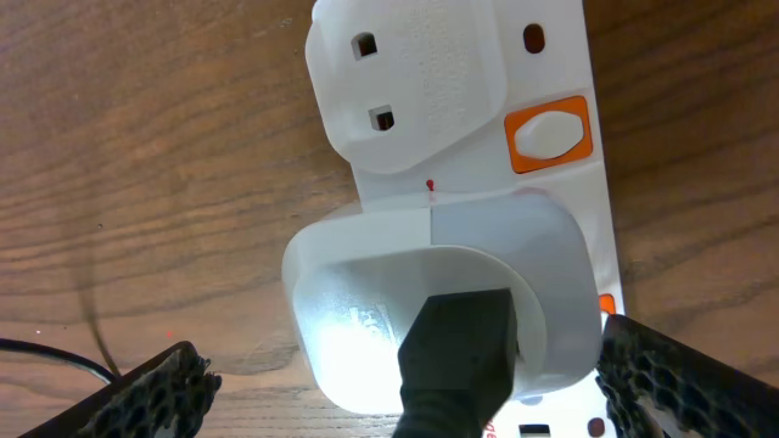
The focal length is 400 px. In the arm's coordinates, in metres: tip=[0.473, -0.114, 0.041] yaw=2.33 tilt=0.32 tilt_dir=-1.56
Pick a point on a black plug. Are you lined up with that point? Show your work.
Black plug: pixel (458, 348)
Spot straight below the gripper: (385, 362)
Error right in the image: about 0.018 m
Error up in the image: about 0.023 m
Image right, in the arm's axes = (cos(yaw), sin(yaw)) = (cos(2.33), sin(2.33)) = (-0.688, 0.725)
Image up, in the arm's axes = (-sin(yaw), cos(yaw)) = (-0.725, -0.688)
Move = error right * image right + error up * image up = 0.018 * (-0.688, 0.725) + 0.023 * (-0.725, -0.688) = (-0.029, -0.003) m
Goal = tip + move = (0.473, -0.114) + (-0.029, -0.003) = (0.444, -0.117) m
Distance to move = sqrt((-0.029)^2 + (-0.003)^2) = 0.029 m
Lined up (within 0.02 m)? 0.029 >= 0.02, so no
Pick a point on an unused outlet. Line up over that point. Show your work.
Unused outlet: pixel (382, 119)
Spot straight below the gripper: (385, 362)
Error right in the image: about -0.007 m
Error up in the image: about 0.056 m
Image right, in the arm's axes = (cos(yaw), sin(yaw)) = (cos(2.33), sin(2.33)) = (-0.688, 0.725)
Image up, in the arm's axes = (-sin(yaw), cos(yaw)) = (-0.725, -0.688)
Move = error right * image right + error up * image up = -0.007 * (-0.688, 0.725) + 0.056 * (-0.725, -0.688) = (-0.036, -0.044) m
Goal = tip + move = (0.473, -0.114) + (-0.036, -0.044) = (0.437, -0.158) m
Distance to move = sqrt((-0.036)^2 + (-0.044)^2) = 0.057 m
Lined up before moving (within 0.02 m)? 0.057 >= 0.02, so no
